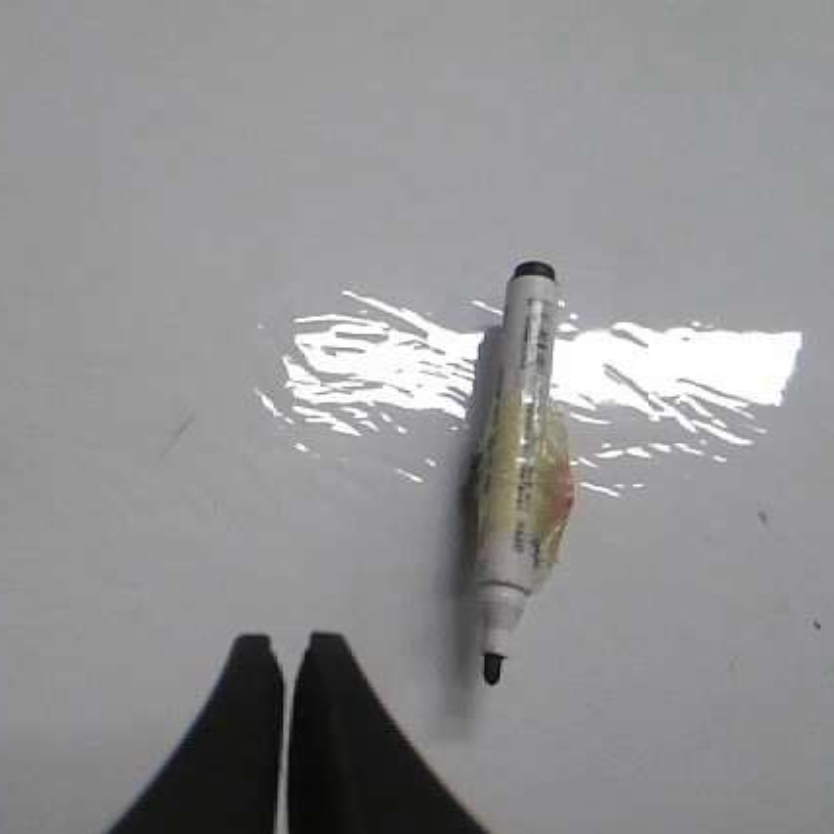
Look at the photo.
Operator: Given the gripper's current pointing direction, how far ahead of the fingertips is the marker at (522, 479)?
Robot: about 15.3cm
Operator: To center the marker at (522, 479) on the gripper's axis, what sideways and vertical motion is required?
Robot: right 6.8cm and down 3.7cm
